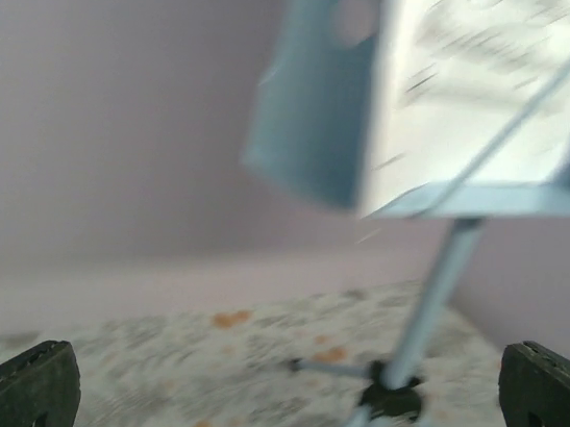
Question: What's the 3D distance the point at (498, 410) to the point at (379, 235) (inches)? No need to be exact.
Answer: 14 inches

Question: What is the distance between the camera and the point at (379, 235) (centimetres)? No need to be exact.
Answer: 91 centimetres

